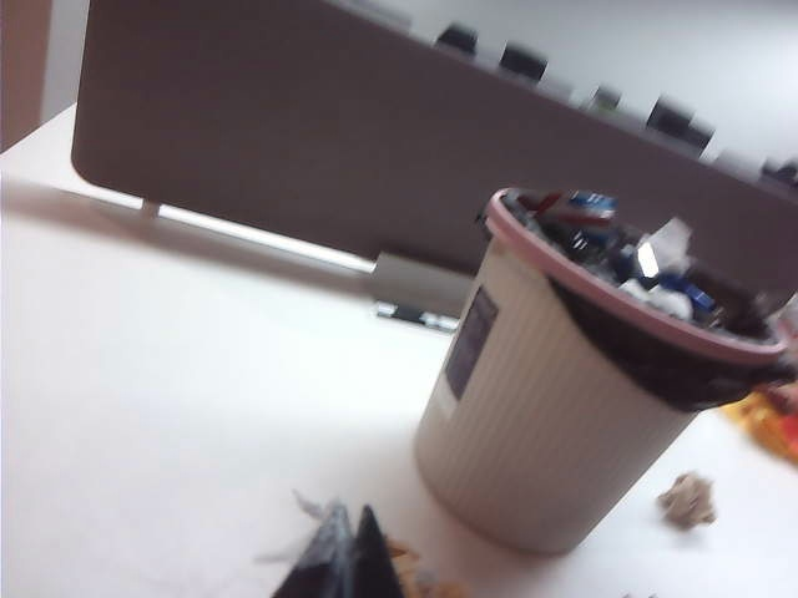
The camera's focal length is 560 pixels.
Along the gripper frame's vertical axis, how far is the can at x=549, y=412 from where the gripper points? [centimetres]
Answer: The gripper should go 20.1 cm down.
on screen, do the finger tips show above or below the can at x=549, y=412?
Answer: In the photo, the finger tips are below the can at x=549, y=412.
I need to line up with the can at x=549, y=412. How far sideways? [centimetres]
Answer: Roughly 11.2 cm to the right.
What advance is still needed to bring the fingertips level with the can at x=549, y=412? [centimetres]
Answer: About 26.8 cm.
